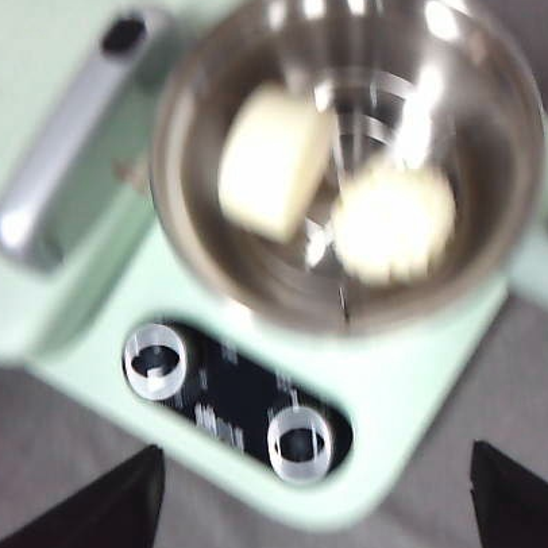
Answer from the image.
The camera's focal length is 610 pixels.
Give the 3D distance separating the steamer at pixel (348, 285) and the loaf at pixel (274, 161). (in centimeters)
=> 6.2 centimeters
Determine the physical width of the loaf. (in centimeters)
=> 4.5 centimeters
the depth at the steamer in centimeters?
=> 26.3 centimeters
